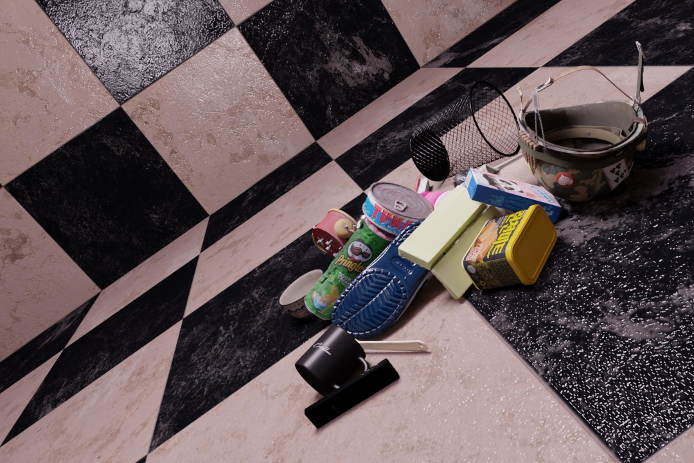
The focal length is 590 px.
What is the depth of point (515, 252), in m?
0.898
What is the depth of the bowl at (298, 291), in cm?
126.1
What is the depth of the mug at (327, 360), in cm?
94.4
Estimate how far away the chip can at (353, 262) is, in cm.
114.0
